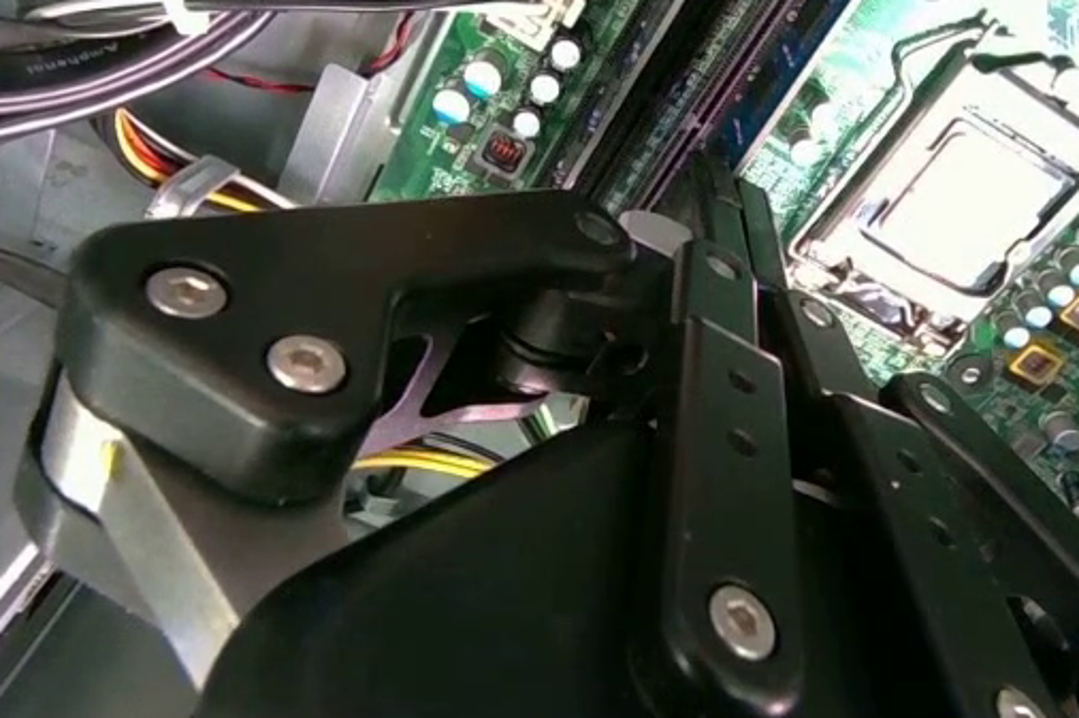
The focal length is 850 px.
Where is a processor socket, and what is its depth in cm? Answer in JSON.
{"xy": [992, 160], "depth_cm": 18.6}
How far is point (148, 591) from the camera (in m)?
0.07
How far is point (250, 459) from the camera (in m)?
0.07
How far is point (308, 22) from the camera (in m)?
0.20
